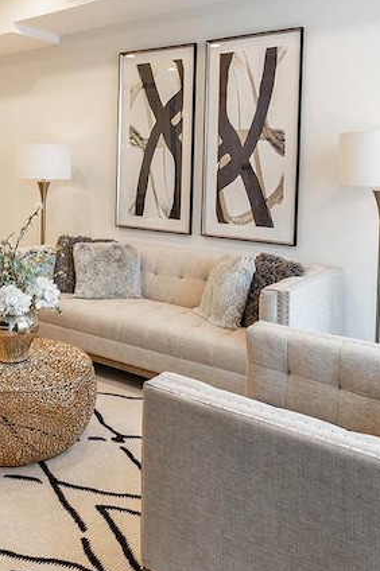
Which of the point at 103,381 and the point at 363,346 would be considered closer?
the point at 363,346

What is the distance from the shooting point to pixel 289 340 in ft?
7.16

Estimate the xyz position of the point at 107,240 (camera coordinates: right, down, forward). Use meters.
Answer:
(-0.67, -0.38, 4.48)

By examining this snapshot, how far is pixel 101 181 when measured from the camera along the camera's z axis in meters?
4.84

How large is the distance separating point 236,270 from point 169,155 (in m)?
1.29

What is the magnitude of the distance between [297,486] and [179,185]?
316cm

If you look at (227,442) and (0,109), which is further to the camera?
(0,109)

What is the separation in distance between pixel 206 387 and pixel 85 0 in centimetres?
337

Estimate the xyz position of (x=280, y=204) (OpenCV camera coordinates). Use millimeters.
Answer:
(614, -586, 3935)

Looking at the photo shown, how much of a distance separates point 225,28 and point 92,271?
80.4 inches

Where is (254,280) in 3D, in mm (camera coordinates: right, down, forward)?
(373, -56, 3528)

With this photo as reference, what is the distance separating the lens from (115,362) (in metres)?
3.73

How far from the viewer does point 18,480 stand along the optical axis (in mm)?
2608

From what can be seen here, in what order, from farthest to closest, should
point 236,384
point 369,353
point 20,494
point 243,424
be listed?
point 236,384, point 20,494, point 369,353, point 243,424

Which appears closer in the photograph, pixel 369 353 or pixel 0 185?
pixel 369 353

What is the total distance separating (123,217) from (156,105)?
98cm

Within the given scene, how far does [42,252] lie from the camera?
10.7 feet

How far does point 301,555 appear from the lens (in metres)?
1.49

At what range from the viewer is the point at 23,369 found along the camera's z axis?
107 inches

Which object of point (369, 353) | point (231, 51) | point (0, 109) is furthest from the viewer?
point (0, 109)

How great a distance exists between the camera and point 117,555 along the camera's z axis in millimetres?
2212

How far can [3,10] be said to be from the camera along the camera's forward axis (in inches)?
175

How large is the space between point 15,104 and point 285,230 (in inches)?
123
